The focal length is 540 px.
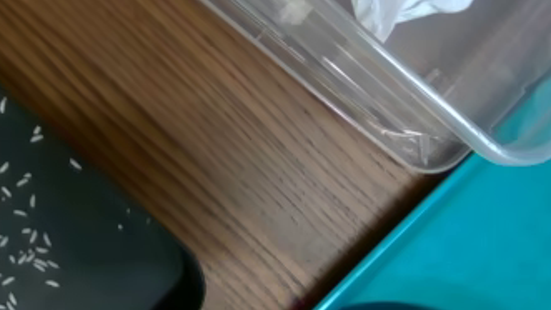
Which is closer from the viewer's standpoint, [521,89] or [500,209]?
[521,89]

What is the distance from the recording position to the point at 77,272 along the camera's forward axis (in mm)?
266

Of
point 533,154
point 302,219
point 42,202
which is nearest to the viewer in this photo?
point 533,154

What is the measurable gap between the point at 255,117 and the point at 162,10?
0.071 m

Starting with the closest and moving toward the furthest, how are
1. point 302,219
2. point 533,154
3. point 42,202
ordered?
point 533,154 → point 42,202 → point 302,219

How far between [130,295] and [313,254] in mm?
99

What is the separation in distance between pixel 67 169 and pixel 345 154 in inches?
5.63

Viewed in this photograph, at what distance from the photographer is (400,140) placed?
289 millimetres

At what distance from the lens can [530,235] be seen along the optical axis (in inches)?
12.02

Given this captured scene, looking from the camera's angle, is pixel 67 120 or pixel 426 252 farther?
pixel 426 252

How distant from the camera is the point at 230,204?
0.281 metres

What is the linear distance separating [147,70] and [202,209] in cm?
7.6

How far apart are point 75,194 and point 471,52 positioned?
211 millimetres

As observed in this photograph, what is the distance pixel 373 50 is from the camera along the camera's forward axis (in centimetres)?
18.1

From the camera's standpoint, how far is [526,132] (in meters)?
0.193

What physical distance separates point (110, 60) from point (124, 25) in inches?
0.73

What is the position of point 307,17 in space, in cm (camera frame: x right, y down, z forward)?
(1.4, -6.6, 27.0)

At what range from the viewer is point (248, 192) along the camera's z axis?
282mm

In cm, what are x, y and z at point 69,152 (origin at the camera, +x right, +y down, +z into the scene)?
(-10.4, -0.1, 26.2)

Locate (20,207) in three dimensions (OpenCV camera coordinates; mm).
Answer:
(-129, 26, 258)

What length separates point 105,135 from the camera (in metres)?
0.268

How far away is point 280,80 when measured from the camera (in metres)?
0.282

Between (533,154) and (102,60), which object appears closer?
(533,154)
